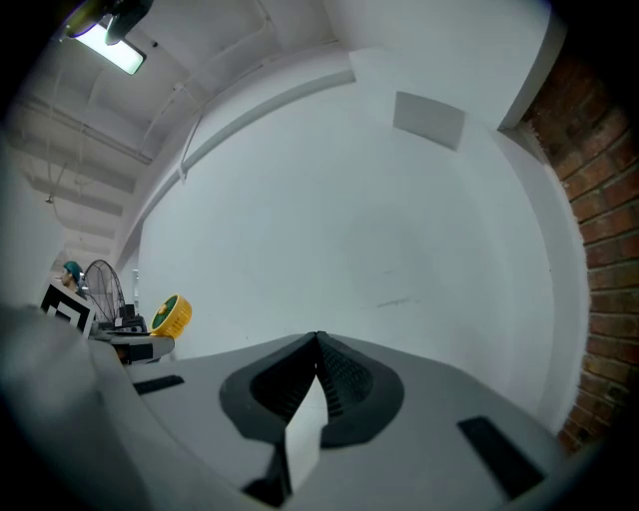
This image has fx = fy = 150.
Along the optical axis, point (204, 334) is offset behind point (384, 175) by 11.5 cm.
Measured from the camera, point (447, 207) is 32.2 cm away.
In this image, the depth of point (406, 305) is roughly 32.4 cm.
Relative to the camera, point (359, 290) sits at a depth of 36.3 cm.
